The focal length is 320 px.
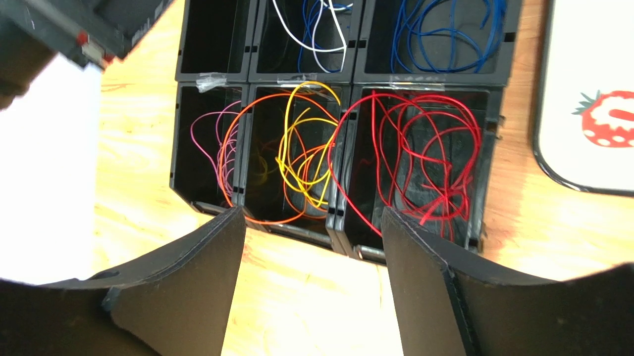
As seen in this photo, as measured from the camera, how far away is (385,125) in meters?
0.322

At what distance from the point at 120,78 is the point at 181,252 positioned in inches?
25.43

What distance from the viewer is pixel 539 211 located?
288mm

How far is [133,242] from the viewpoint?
0.597 m

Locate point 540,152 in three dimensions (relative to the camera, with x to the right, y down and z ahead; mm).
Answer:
(201, -22, 280)

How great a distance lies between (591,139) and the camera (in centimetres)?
26.5

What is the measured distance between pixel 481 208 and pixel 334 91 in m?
0.163

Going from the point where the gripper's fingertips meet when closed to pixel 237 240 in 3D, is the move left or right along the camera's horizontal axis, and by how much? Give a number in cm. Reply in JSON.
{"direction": "left", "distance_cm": 3.1}

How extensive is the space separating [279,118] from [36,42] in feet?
0.751

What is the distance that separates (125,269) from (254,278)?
0.398 m

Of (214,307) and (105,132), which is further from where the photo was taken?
(105,132)

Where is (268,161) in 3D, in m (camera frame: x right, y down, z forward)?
(-0.052, -0.018, 0.381)

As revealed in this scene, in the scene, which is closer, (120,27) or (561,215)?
(120,27)

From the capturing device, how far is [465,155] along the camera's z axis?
313 mm

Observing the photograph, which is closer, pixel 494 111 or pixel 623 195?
pixel 494 111

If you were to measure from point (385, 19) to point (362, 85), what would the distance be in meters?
0.076

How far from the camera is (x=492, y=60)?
0.290m

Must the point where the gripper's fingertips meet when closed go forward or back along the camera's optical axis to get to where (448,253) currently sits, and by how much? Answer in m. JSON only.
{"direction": "back", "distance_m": 0.062}

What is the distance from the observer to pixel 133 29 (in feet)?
0.589

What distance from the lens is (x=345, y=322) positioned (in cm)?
38.6

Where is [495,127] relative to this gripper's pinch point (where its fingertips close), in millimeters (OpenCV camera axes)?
(135, -54, 85)

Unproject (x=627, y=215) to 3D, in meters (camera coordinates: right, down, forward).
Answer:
(0.257, 0.032, 0.259)

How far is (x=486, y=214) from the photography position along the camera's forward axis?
12.18 inches

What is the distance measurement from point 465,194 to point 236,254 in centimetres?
25.2

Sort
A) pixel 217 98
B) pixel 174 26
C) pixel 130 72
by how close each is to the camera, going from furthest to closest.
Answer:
pixel 130 72 > pixel 174 26 > pixel 217 98

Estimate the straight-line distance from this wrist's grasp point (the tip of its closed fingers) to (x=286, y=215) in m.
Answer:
0.266

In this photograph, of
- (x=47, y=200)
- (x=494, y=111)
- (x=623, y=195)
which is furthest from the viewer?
(x=47, y=200)
